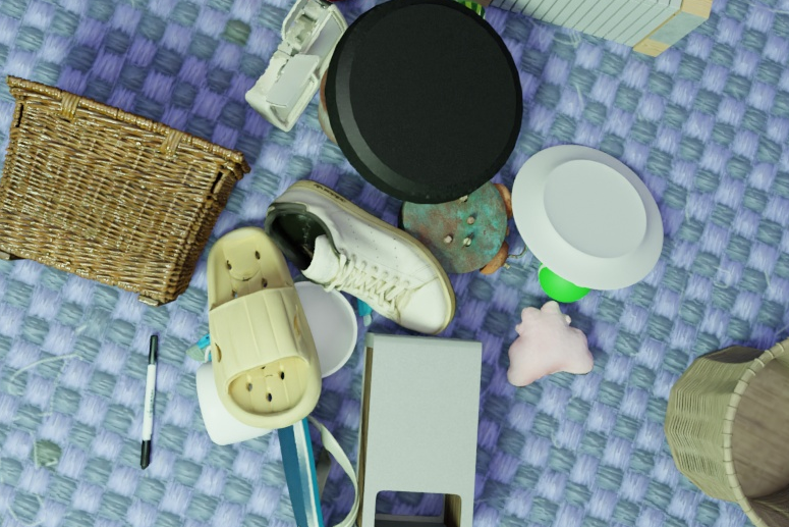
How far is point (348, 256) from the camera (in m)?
0.976
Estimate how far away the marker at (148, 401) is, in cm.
106.2
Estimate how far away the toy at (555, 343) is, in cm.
107.9
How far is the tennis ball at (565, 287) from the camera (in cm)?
107.9
